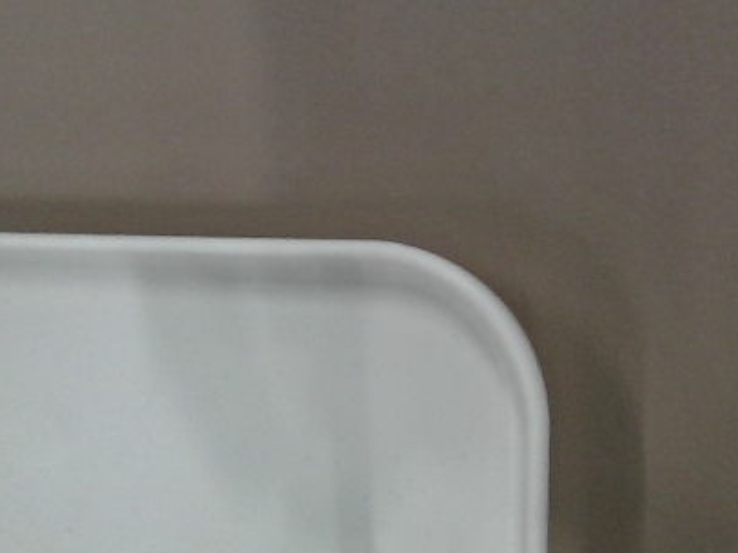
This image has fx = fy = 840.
Farther one, the point at (126, 550) or the point at (468, 11)? The point at (126, 550).
I want to know how far the point at (700, 93) is from the camera. 15.1 cm.
What is the distance between the camera and the point at (494, 314)? 16.6 cm.
Quick one: depth of the point at (262, 504)? 18.7 cm.
which one is more distant the point at (209, 254) or the point at (666, 31) The point at (209, 254).
How far apart, point to point, are the point at (126, 550) and the point at (494, 314)? 10.2 cm.
So how far is the point at (262, 504) from the point at (700, 93)? 12.4 cm.
